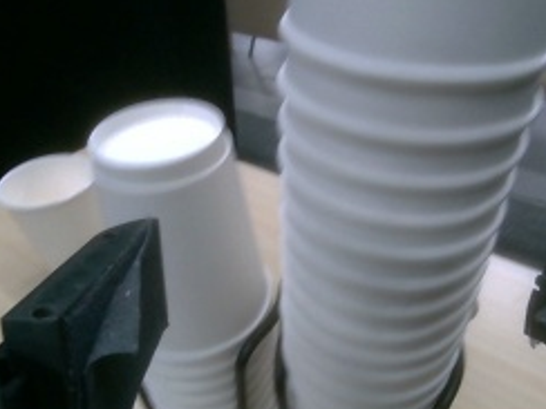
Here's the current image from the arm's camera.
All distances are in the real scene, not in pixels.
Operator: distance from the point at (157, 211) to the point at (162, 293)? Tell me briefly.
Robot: Approximately 12.2 centimetres.
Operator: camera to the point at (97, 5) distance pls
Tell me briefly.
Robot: Close to 111.0 centimetres.
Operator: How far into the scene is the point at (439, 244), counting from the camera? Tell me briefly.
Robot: It's 15.2 centimetres away.
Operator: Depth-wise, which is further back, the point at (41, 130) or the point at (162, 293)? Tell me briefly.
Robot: It's the point at (41, 130).
